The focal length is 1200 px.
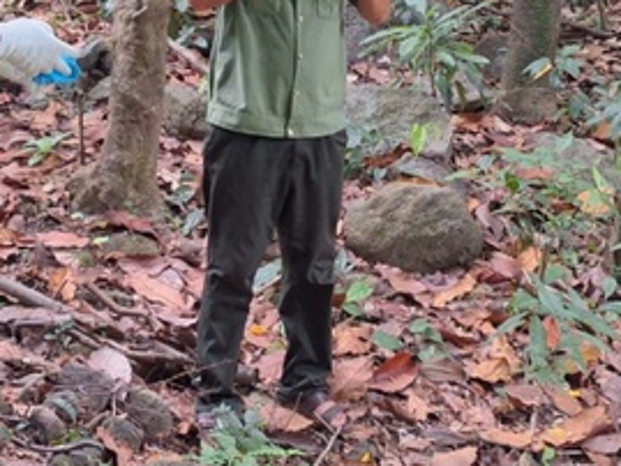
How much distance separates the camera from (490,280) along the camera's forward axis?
15.9ft

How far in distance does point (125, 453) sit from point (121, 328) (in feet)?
2.65

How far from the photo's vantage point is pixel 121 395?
3.59m

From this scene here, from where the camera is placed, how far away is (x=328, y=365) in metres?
3.84

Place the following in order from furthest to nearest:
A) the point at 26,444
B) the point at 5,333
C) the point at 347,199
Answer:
the point at 347,199, the point at 5,333, the point at 26,444

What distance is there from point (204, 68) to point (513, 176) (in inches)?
83.7

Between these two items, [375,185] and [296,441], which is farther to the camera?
[375,185]

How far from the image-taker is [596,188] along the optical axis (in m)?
4.39

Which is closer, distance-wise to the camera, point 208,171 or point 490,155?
point 208,171

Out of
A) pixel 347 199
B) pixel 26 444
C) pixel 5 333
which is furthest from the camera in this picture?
pixel 347 199

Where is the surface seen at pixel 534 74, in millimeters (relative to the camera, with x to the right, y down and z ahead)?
(1174, -829, 6281)

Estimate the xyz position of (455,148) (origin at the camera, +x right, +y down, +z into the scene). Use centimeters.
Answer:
(73, -43, 605)

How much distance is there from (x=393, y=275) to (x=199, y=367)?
52.4 inches

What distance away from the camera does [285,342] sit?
166 inches

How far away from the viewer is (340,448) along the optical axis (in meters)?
3.69

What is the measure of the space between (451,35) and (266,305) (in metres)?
2.56

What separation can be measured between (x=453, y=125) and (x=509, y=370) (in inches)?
92.5

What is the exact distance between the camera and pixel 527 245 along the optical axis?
16.5 ft

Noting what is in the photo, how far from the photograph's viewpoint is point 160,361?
12.7 feet

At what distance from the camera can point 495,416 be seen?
13.2ft

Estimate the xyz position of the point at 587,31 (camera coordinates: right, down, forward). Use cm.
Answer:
(182, -133, 787)

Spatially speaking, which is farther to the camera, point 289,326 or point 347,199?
point 347,199

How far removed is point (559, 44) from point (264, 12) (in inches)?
174
